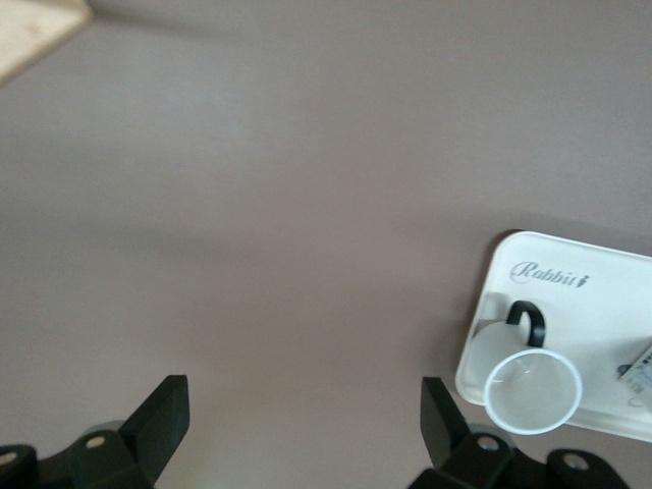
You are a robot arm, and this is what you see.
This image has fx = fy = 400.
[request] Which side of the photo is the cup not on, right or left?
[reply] Left
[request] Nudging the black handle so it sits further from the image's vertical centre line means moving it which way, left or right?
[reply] Right
